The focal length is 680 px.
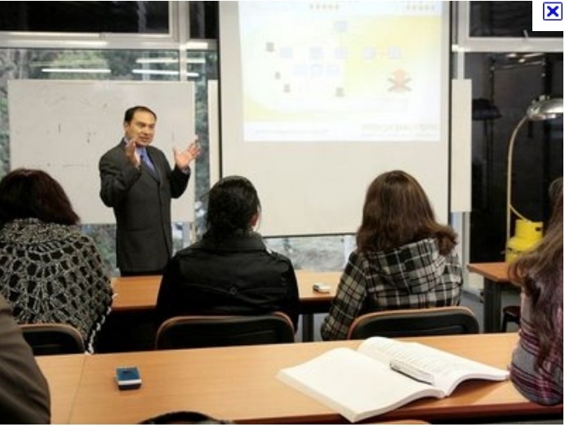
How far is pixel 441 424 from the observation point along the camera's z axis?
1.64 meters

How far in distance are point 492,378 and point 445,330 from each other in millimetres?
571

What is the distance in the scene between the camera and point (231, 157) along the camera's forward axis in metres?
4.89

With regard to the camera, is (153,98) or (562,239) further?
(153,98)

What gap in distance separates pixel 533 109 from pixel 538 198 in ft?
5.86

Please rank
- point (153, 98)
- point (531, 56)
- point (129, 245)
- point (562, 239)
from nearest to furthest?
point (562, 239) < point (129, 245) < point (153, 98) < point (531, 56)

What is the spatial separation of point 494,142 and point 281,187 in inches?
79.4

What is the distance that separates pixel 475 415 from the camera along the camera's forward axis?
1.64m

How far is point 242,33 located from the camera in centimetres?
480

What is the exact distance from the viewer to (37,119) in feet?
15.4

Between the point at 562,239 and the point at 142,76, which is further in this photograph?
the point at 142,76

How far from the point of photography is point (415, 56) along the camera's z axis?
503 cm

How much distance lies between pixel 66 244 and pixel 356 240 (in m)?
1.05

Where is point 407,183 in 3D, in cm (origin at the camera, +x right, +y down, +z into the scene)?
(46, -11, 250)

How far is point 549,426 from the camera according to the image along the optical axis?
5.21 ft

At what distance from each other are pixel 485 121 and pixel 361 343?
4.09 m

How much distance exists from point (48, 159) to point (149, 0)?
1.40 meters

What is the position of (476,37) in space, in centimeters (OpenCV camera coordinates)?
(155, -141, 543)

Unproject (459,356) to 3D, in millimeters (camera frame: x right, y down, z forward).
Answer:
(524, 422, 2014)

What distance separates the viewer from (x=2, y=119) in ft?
16.0

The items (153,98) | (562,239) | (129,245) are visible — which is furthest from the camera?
(153,98)

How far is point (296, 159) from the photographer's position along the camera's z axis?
197 inches

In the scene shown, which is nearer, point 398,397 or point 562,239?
point 562,239
